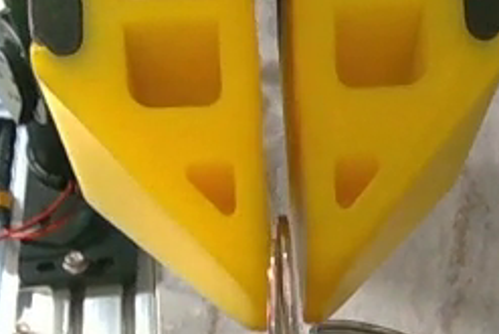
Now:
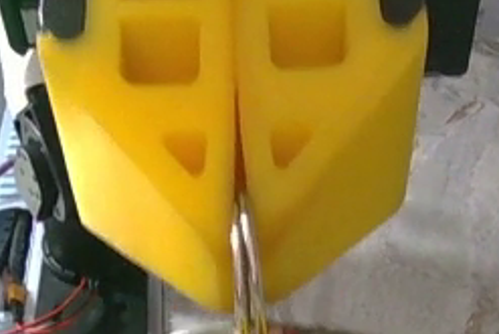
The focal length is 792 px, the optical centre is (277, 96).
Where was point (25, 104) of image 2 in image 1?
[2, 7]
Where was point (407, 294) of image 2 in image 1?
hidden
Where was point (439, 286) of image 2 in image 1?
hidden
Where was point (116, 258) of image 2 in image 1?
hidden
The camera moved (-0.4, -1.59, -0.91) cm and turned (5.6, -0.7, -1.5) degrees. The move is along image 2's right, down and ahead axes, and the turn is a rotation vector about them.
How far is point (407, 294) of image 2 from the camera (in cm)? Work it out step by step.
In image 1: hidden, so can't triangulate
Depth ≈ 53.3 cm
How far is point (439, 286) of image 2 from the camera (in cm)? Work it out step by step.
In image 1: hidden, so can't triangulate
Depth ≈ 54.0 cm
